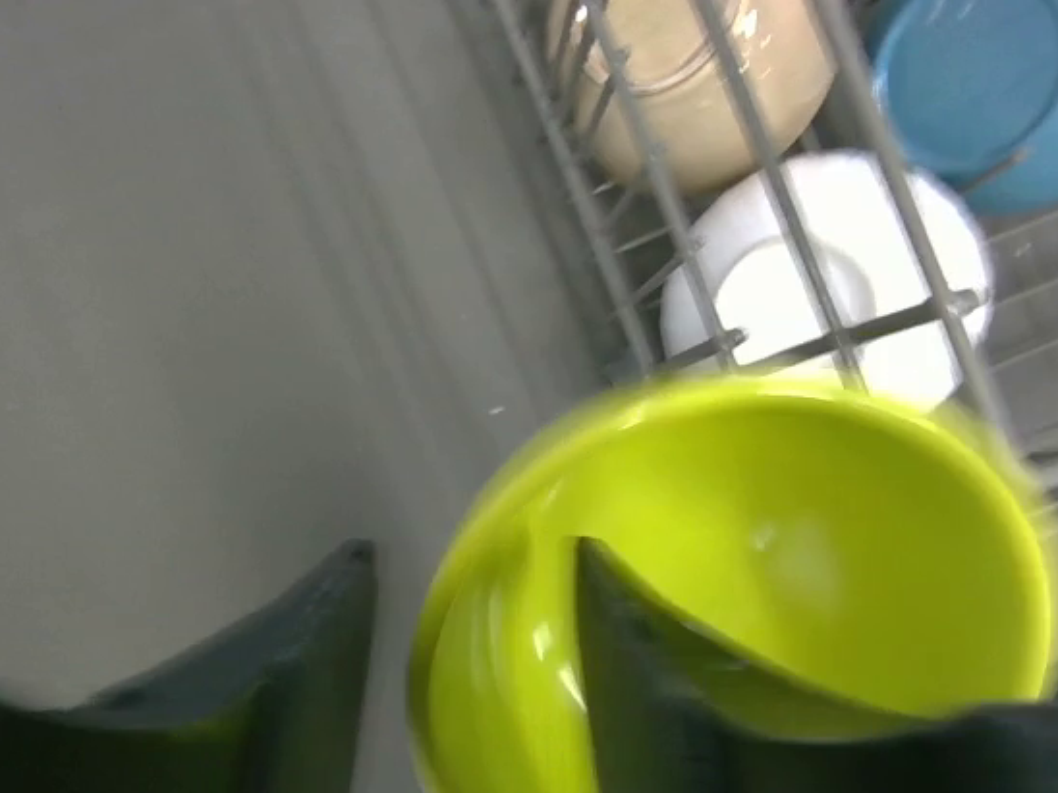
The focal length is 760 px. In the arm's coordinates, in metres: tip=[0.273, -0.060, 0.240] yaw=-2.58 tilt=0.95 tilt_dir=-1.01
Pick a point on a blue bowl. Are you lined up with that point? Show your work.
Blue bowl: at (972, 83)
Where the gripper would land if lowered vertically: (470, 557)
Offset right in the image: about 0.179 m
Offset up in the image: about 0.164 m
Image right, in the arm's axes = (cos(yaw), sin(yaw)) = (cos(-2.58), sin(-2.58)) = (-0.846, -0.533)
Image up, in the arm's axes = (-sin(yaw), cos(yaw)) = (0.533, -0.846)
Move = offset right * image right + offset up * image up = 0.179 * (-0.846, -0.533) + 0.164 * (0.533, -0.846) = (-0.064, -0.234) m
New position = tip + move = (0.273, -0.060) + (-0.064, -0.234) = (0.209, -0.294) m
Length of the move = sqrt((-0.064)^2 + (-0.234)^2) = 0.243 m
Lined up (within 0.02 m)? 0.243 >= 0.02, so no
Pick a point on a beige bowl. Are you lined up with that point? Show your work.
Beige bowl: at (676, 78)
Where the gripper would land if lowered vertically: (470, 557)
Offset right in the image: about 0.070 m
Offset up in the image: about 0.160 m
Image right, in the arm's axes = (cos(yaw), sin(yaw)) = (cos(-2.58), sin(-2.58)) = (-0.846, -0.533)
Image up, in the arm's axes = (-sin(yaw), cos(yaw)) = (0.533, -0.846)
Move = offset right * image right + offset up * image up = 0.070 * (-0.846, -0.533) + 0.160 * (0.533, -0.846) = (0.026, -0.173) m
New position = tip + move = (0.273, -0.060) + (0.026, -0.173) = (0.299, -0.233) m
Length of the move = sqrt(0.026^2 + (-0.173)^2) = 0.175 m
Lined up (within 0.02 m)? 0.175 >= 0.02, so no
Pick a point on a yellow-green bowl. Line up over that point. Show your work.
Yellow-green bowl: at (844, 535)
Where the gripper would land if lowered vertically: (470, 557)
Offset right in the image: about 0.077 m
Offset up in the image: about 0.004 m
Image right, in the arm's axes = (cos(yaw), sin(yaw)) = (cos(-2.58), sin(-2.58)) = (-0.846, -0.533)
Image up, in the arm's axes = (-sin(yaw), cos(yaw)) = (0.533, -0.846)
Move = offset right * image right + offset up * image up = 0.077 * (-0.846, -0.533) + 0.004 * (0.533, -0.846) = (-0.063, -0.044) m
New position = tip + move = (0.273, -0.060) + (-0.063, -0.044) = (0.210, -0.104) m
Length of the move = sqrt((-0.063)^2 + (-0.044)^2) = 0.077 m
Lined up before moving (within 0.02 m)? 0.077 >= 0.02, so no
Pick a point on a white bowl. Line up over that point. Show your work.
White bowl: at (873, 276)
Where the gripper would land if lowered vertically: (470, 557)
Offset right in the image: about 0.130 m
Offset up in the image: about 0.086 m
Image right, in the arm's axes = (cos(yaw), sin(yaw)) = (cos(-2.58), sin(-2.58)) = (-0.846, -0.533)
Image up, in the arm's axes = (-sin(yaw), cos(yaw)) = (0.533, -0.846)
Move = offset right * image right + offset up * image up = 0.130 * (-0.846, -0.533) + 0.086 * (0.533, -0.846) = (-0.064, -0.142) m
New position = tip + move = (0.273, -0.060) + (-0.064, -0.142) = (0.209, -0.202) m
Length of the move = sqrt((-0.064)^2 + (-0.142)^2) = 0.156 m
Lined up before moving (within 0.02 m)? 0.156 >= 0.02, so no
